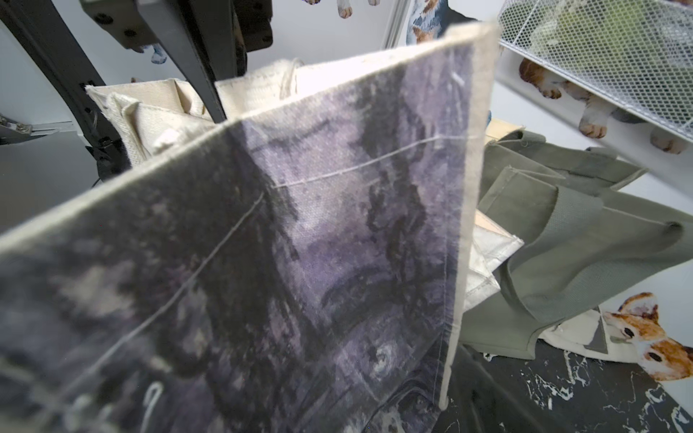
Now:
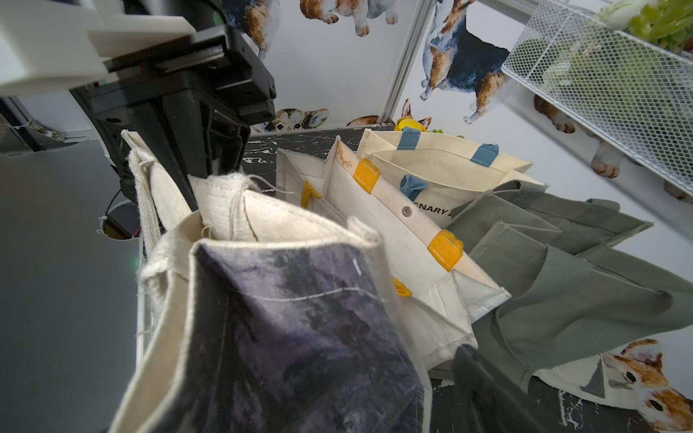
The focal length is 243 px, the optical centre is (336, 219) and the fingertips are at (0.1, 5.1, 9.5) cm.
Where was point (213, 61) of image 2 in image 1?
out of view
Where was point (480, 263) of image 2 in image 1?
[489, 215]
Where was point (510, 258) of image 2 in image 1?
[519, 206]
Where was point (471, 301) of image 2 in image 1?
[483, 253]
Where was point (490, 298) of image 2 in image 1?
[502, 248]
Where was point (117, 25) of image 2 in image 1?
out of view
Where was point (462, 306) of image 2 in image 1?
[478, 253]
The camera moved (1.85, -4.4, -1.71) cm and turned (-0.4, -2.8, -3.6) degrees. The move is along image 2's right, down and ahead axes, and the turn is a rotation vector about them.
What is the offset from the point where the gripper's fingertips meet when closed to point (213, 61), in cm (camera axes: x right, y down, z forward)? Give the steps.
Same point in image 1: out of view, so can't triangulate
Depth by eye ≈ 13.5 cm
Right of the camera ≈ -6.9 cm
Down from the camera ≈ -8.2 cm
Offset = (right, down, depth) − fingertips = (-6.9, -8.2, 13.5) − (0.1, 5.1, 9.5) = (-7.0, -13.3, 4.0) cm
Would the fingertips close on that exact spot? no
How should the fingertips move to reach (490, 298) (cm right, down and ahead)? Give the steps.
Same point in image 1: (502, 248)
Lens distortion: small, but non-square pixels can throw off triangulation
Depth by eye ≈ 27.5 cm
Right of the camera ≈ 17.5 cm
Down from the camera ≈ 8.4 cm
Offset = (right, down, depth) − fingertips = (17.5, 8.4, 27.5) − (0.1, 5.1, 9.5) = (17.4, 3.3, 18.0) cm
Would the fingertips close on that exact spot? no
